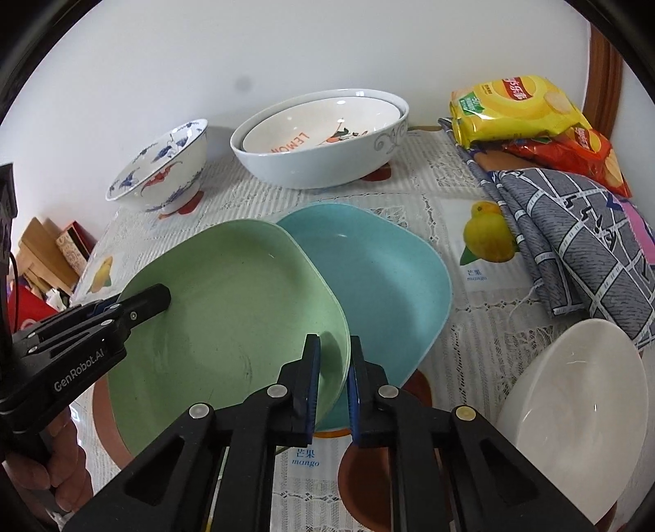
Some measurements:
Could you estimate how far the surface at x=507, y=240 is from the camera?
The surface at x=507, y=240 sits about 18.0 cm away.
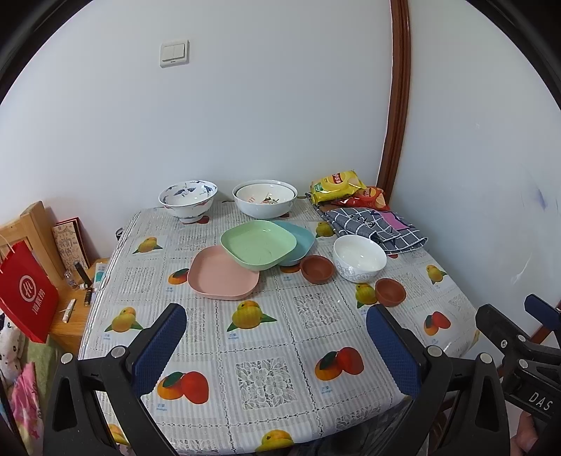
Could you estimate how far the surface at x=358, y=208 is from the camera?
The surface at x=358, y=208 sits about 62.1 cm away.
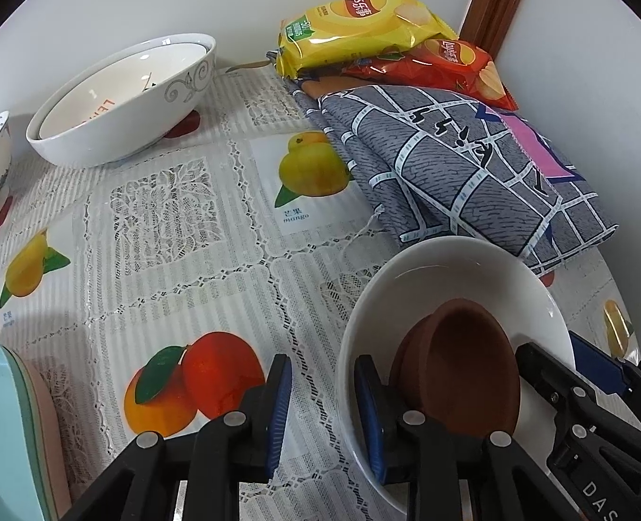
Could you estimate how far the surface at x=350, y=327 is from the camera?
The surface at x=350, y=327 sits about 9.4 cm away.
